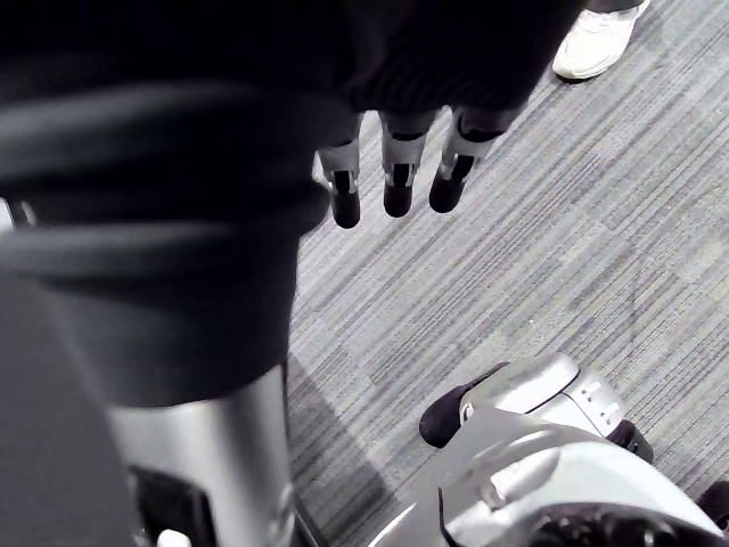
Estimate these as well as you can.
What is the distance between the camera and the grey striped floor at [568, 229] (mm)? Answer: 568
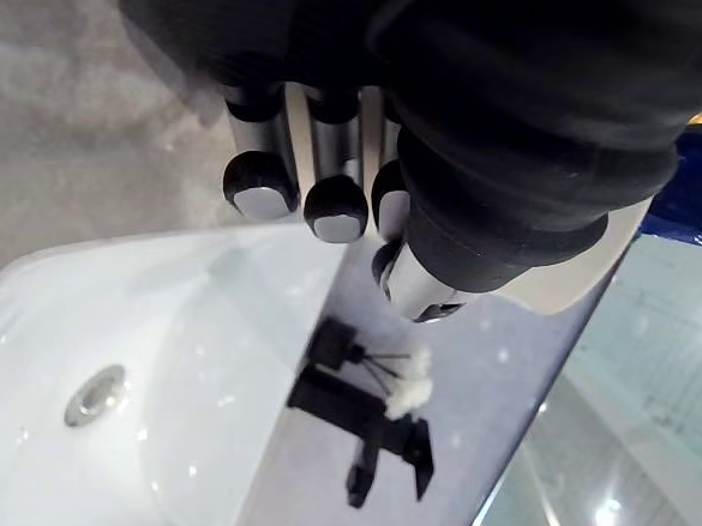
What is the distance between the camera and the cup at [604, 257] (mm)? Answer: 142
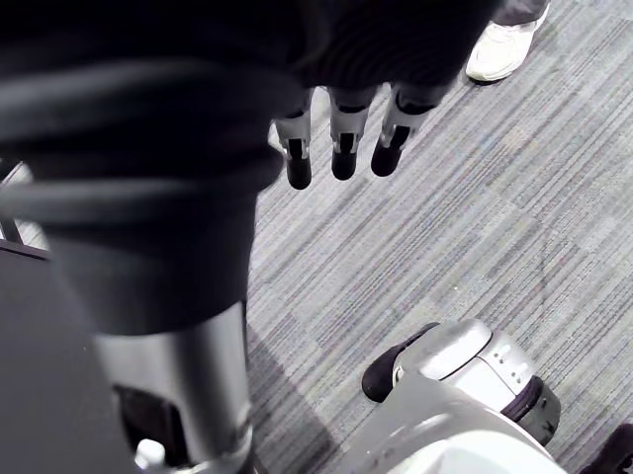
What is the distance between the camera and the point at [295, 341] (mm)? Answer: 611
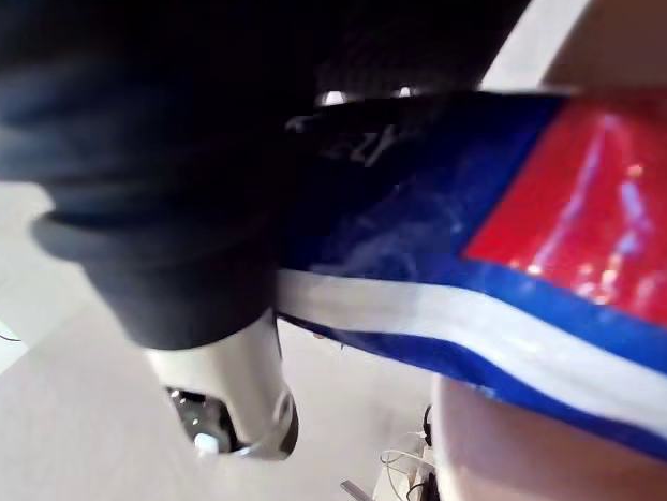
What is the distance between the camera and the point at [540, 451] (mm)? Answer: 119
